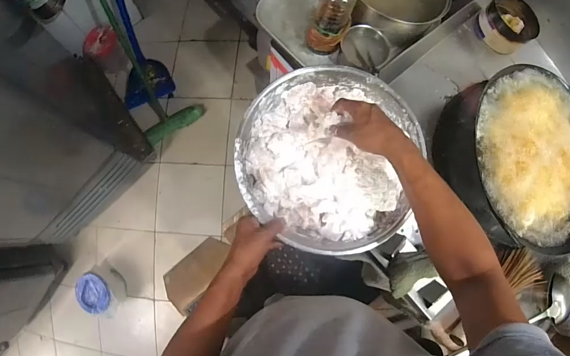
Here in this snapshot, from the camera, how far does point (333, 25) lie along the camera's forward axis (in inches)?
27.93

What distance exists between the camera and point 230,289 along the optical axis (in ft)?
1.694

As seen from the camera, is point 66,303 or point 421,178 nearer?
point 421,178

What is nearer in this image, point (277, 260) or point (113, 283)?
point (113, 283)

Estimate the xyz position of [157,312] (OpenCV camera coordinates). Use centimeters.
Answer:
(-55.5, 56.2, 133.7)

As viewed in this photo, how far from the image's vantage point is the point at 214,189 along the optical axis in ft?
4.769

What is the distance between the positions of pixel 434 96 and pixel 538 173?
13.01 inches

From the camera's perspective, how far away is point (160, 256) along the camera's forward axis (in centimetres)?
140.1

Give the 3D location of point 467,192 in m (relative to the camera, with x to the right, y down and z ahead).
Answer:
(0.400, 0.029, 0.691)

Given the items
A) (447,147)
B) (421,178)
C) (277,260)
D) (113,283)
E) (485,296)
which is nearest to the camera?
(485,296)

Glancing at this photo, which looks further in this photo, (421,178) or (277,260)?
(277,260)

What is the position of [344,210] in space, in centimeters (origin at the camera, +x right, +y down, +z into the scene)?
(10.7, 5.8, 61.4)

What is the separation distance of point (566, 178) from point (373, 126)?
20.52 inches

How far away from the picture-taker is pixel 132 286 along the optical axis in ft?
4.390

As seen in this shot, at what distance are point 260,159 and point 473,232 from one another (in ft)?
1.237

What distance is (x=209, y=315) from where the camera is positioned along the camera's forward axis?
48.1 cm

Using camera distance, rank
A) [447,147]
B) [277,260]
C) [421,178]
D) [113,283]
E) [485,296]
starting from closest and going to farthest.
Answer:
[485,296] → [421,178] → [447,147] → [113,283] → [277,260]

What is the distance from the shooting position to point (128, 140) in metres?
1.279

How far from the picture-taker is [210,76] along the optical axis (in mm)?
1504

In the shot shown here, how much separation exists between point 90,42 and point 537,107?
1601mm

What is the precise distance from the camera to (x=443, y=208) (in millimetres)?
420

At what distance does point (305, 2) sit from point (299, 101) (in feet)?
1.152

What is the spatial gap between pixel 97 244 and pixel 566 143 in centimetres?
172.1
